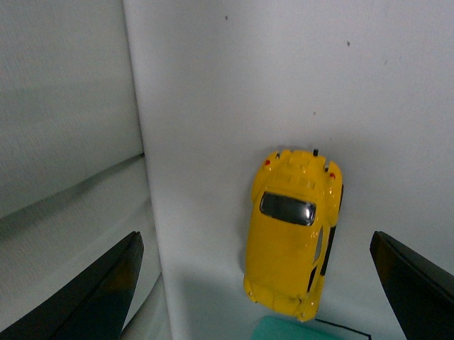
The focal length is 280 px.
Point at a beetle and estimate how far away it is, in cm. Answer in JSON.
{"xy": [291, 237], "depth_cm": 13.2}
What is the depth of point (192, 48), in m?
0.16
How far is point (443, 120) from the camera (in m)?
0.12
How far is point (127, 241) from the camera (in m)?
0.09
